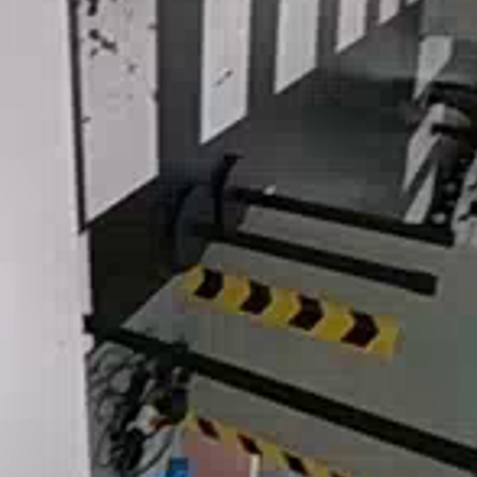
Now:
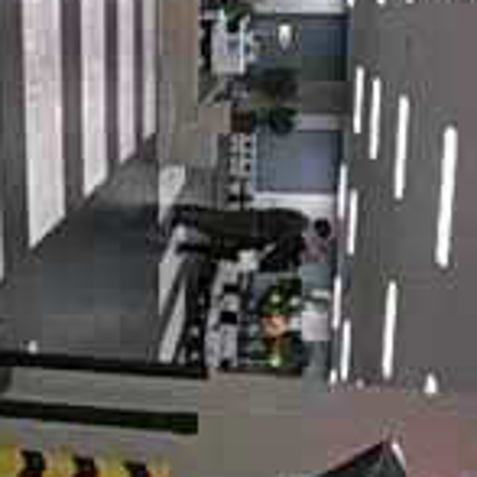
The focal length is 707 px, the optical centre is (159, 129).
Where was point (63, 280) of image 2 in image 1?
[306, 135]
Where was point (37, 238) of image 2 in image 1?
[283, 84]
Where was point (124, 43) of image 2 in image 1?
out of view
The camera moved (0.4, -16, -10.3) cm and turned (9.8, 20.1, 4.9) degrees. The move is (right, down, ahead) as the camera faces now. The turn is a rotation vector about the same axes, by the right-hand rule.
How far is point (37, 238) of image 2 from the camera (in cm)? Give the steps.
Match in image 1: (283, 84)
Lens distortion: small
Corrected for the turn = (283, 84) rotated by (-9.8, -20.1, -4.9) degrees = (33, 207)
Disparity in y = 207 - 238 = -31 px
Pixels from centre = 207 - 129 = 78 px
Depth = (focal length * move down - pixels from centre * move ahead) / disparity = (707 * (-16) - 78 * (-10.3)) / (-31) = (-11312 - (-803.4)) / (-31) = -10508.6 / (-31) = 339.0 cm
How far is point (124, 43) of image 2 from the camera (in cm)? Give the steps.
Match in image 1: out of view, so can't triangulate
Depth by eye ~ 514.6 cm
